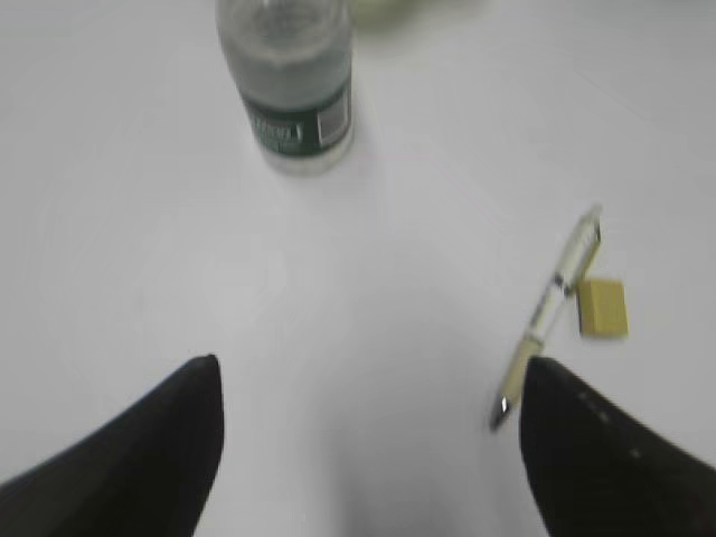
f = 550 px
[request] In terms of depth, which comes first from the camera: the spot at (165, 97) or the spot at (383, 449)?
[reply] The spot at (383, 449)
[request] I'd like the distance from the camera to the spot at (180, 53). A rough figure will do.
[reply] 353 mm
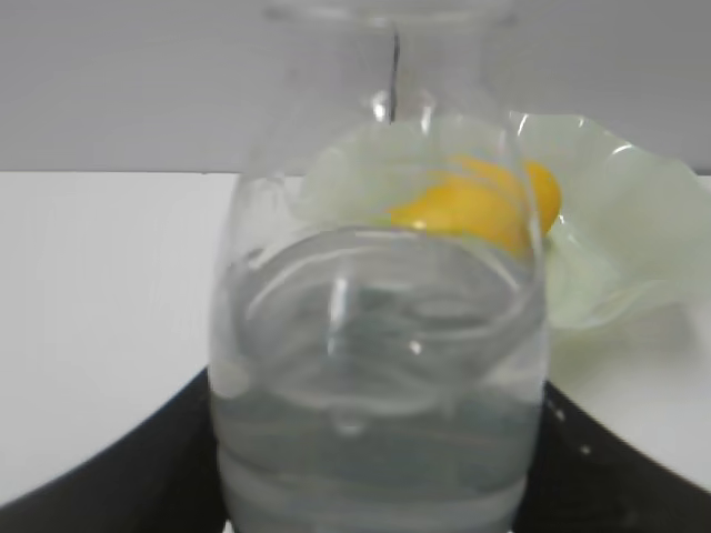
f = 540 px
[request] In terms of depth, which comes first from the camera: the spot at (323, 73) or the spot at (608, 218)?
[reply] The spot at (608, 218)
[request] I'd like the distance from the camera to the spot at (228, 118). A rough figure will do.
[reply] 376 mm
